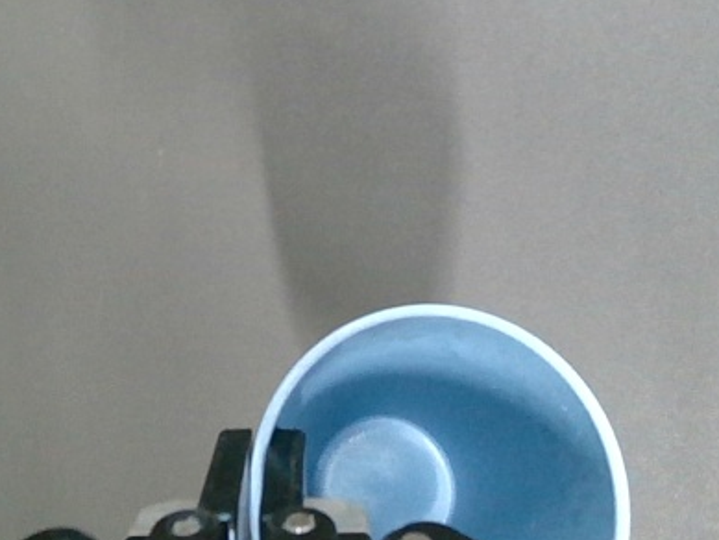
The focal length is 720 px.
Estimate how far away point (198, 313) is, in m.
0.324
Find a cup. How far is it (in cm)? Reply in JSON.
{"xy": [437, 411], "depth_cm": 20.5}
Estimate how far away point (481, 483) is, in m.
0.200
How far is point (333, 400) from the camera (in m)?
0.197
